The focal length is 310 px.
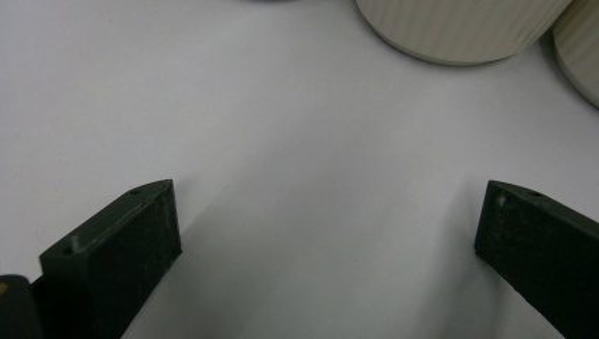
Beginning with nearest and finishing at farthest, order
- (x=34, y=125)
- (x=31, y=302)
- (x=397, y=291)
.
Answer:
(x=31, y=302), (x=397, y=291), (x=34, y=125)

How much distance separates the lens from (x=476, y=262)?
0.308 feet

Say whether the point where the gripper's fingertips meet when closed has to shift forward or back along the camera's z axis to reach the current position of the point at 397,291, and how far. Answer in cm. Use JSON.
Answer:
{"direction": "back", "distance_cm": 2.3}

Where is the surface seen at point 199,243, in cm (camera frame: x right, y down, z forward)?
(-3.2, 2.3, 9.7)

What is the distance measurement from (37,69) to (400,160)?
15.4 centimetres

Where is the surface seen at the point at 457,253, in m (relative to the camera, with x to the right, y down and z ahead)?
(0.049, 0.026, 0.095)

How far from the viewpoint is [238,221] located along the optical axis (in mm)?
100

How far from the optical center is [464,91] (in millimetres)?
123

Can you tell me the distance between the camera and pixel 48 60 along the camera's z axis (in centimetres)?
13.2

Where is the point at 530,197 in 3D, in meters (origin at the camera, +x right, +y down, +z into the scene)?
(0.055, 0.007, 0.073)

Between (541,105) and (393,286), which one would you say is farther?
(541,105)

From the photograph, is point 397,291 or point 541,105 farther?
point 541,105

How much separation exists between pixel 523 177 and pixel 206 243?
110 millimetres

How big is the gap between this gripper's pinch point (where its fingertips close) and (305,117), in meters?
0.03

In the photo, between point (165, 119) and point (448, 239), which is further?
point (165, 119)

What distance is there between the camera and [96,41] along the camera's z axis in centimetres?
13.7

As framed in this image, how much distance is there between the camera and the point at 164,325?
0.09 metres

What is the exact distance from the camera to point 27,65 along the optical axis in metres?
0.13

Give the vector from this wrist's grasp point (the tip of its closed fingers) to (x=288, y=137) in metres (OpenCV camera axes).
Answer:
(-0.014, -0.019, 0.000)

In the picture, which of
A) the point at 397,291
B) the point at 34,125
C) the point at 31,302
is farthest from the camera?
the point at 34,125

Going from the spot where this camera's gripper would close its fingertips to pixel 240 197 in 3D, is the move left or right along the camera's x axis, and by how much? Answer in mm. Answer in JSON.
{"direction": "left", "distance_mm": 29}

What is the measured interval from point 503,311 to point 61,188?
14.7cm

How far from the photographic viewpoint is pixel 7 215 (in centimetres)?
10.1

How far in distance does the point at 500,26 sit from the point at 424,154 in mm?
52

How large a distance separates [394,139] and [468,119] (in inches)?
1.22

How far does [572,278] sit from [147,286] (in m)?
0.09

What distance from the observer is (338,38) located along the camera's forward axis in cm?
13.7
